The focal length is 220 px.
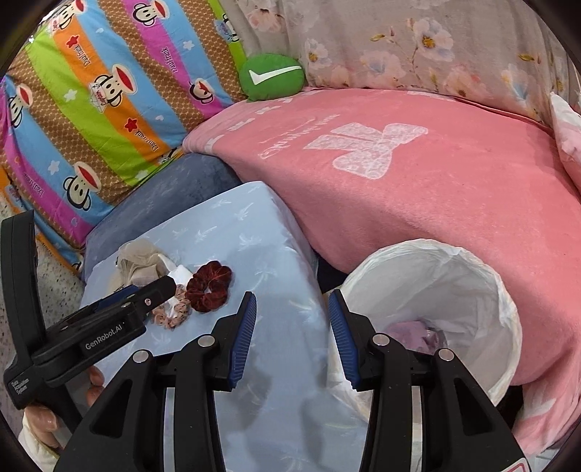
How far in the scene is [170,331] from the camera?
1.000 feet

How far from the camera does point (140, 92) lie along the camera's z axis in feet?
2.113

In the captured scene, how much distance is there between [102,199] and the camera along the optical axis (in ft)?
2.456

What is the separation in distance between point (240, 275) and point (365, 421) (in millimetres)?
269

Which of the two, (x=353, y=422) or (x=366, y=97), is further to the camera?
(x=366, y=97)

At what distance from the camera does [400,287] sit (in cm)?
32.9

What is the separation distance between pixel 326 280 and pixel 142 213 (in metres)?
0.659

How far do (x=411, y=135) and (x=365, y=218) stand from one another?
26.0 centimetres

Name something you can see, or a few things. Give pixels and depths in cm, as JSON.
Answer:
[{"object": "white-lined trash bin", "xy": [436, 287], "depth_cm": 30.1}, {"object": "light blue table", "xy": [254, 363], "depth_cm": 24.4}, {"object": "green cushion", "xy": [272, 78], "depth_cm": 93.3}, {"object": "pink blanket", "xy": [418, 174], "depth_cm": 32.8}]

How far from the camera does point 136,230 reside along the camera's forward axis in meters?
0.632

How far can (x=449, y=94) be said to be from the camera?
0.537 m

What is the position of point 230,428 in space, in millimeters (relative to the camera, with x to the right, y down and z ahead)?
(-72, 216, 190)

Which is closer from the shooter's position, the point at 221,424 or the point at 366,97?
the point at 221,424

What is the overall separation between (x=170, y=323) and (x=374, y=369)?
1.085 feet

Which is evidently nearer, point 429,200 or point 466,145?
point 429,200

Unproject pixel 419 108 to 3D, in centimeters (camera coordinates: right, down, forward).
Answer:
(38.7, -41.4, 51.0)

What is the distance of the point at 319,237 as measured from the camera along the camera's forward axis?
1.674 ft

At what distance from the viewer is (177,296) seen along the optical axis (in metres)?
0.319
